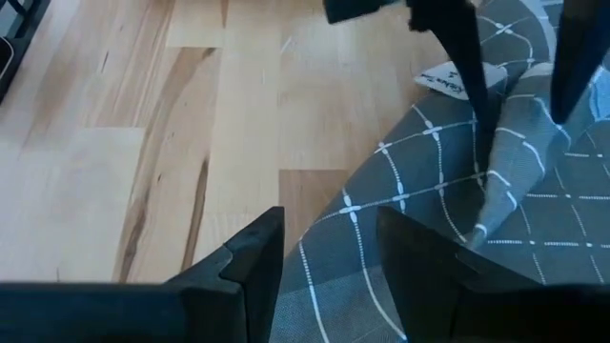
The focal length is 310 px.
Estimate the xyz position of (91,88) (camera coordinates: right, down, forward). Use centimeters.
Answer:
(-14.5, -5.7, 20.9)

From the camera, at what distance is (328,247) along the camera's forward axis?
152mm

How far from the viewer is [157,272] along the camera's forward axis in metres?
0.160

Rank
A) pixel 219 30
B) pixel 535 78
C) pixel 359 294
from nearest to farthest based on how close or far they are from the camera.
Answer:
1. pixel 359 294
2. pixel 535 78
3. pixel 219 30

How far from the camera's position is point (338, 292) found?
148 mm

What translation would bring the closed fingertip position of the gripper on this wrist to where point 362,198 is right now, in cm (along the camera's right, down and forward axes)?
(2.2, -0.4, 5.6)

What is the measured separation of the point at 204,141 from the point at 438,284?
16.5 cm

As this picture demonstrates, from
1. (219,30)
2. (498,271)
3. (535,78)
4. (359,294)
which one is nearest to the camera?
(498,271)

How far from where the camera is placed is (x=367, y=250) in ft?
0.513

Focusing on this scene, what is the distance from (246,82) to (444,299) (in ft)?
0.632

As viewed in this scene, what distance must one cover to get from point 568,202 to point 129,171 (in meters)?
0.270

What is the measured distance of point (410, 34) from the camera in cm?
25.1

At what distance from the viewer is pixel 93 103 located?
0.668 ft

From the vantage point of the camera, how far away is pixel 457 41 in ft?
0.507

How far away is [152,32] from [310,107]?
13.8cm

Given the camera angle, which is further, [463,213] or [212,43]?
[212,43]

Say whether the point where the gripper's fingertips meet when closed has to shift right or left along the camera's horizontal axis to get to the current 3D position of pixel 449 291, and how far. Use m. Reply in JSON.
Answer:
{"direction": "right", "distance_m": 0.020}

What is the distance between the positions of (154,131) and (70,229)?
0.073 metres

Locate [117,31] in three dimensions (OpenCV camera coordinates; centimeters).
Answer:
(-14.2, -10.7, 23.3)

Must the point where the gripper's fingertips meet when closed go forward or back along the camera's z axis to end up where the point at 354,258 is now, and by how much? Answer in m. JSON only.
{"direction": "forward", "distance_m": 0.044}

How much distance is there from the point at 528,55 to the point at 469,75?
77 millimetres

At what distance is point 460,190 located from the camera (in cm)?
18.4

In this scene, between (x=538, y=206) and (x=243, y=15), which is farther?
(x=243, y=15)

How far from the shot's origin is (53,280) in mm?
155

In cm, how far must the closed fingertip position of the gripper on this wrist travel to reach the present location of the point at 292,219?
7.1

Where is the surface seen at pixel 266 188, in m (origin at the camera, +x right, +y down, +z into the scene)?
(-0.022, 0.010, 0.185)
